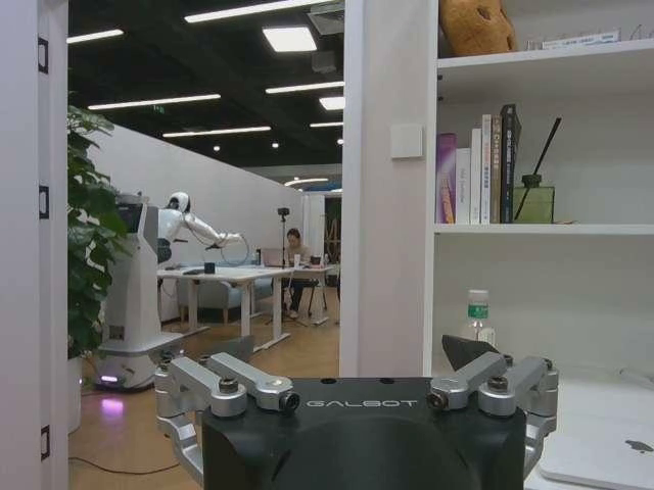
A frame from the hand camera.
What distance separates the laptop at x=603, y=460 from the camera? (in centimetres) It's roughly 54.0 centimetres from the lens.
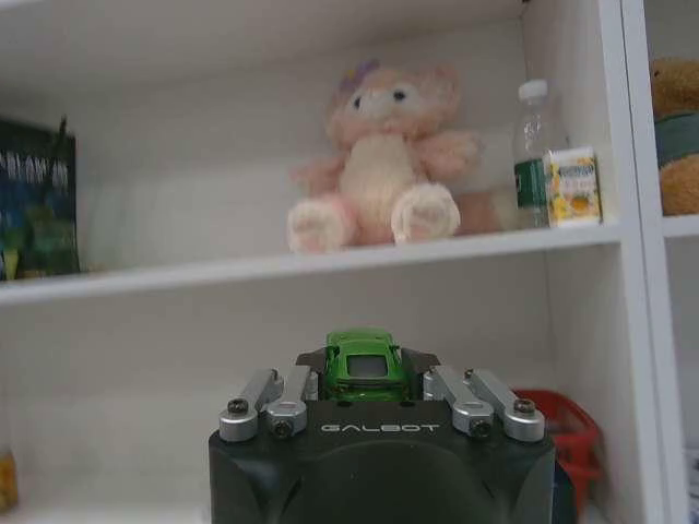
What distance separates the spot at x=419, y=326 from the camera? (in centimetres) It's roughly 66.0 centimetres from the lens.
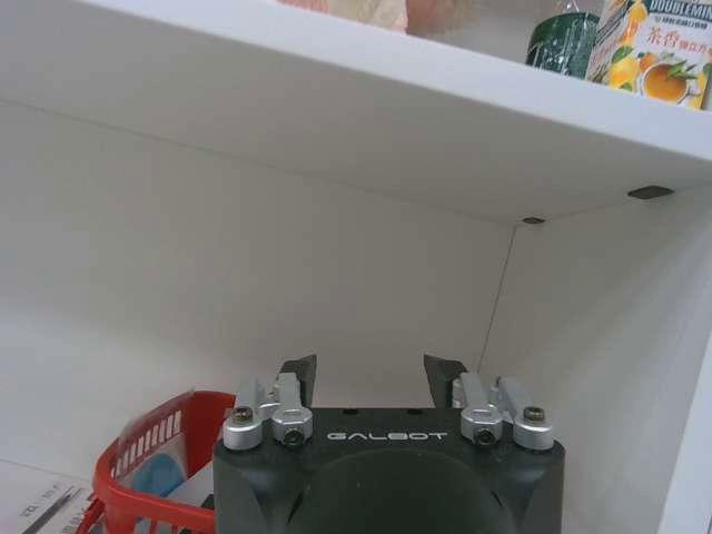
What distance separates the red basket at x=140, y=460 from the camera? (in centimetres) It's roughly 29.4 centimetres from the lens.
